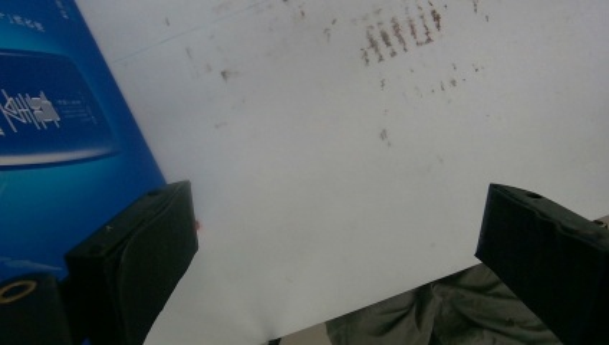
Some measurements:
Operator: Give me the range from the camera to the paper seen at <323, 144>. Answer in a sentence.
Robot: I'd say 27.6 centimetres.
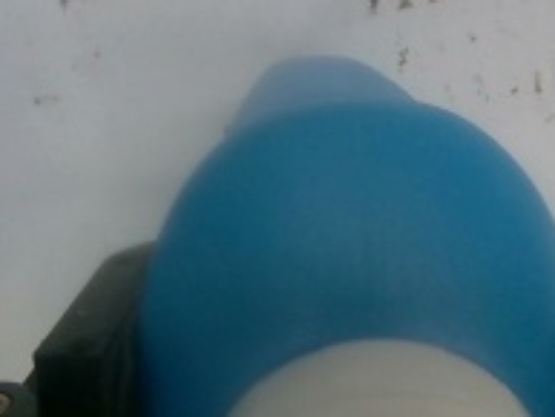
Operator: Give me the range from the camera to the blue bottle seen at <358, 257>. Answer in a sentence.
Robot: I'd say 7.0 centimetres.
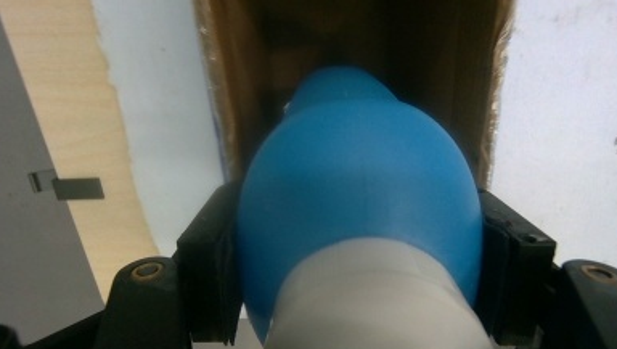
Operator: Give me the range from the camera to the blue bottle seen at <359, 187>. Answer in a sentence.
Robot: I'd say 7.0 centimetres.
